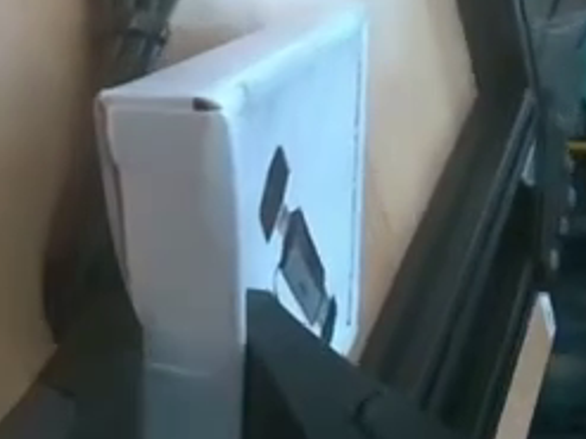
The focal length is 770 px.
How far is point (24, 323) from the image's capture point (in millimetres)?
130

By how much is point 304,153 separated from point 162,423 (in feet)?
0.219

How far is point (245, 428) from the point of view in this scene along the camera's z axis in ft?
0.278

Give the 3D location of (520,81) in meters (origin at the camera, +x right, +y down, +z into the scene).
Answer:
(0.089, -0.056, 0.343)

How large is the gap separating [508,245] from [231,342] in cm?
26.2

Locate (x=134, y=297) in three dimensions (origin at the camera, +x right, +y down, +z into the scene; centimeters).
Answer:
(-1.9, 0.9, 9.0)

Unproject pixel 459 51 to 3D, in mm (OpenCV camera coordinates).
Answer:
(63, -67, 331)

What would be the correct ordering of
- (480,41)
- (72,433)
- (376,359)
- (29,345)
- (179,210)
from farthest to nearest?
1. (480,41)
2. (376,359)
3. (29,345)
4. (179,210)
5. (72,433)

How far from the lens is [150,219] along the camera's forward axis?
87mm

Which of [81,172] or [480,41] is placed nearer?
[81,172]

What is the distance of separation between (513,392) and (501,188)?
0.340 feet

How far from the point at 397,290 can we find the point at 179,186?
191 millimetres

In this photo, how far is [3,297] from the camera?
0.413 feet

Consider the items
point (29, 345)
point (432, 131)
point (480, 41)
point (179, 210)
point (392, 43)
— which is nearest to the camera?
point (179, 210)

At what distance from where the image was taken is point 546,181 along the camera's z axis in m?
0.356

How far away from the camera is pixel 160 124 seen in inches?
3.30

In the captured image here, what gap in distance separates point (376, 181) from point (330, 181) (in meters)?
0.097

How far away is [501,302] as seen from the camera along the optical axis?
1.067ft

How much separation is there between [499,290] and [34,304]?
0.228 m

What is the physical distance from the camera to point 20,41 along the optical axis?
129mm

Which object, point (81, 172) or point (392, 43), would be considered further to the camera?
point (392, 43)

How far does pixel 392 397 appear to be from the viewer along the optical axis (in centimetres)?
8.2
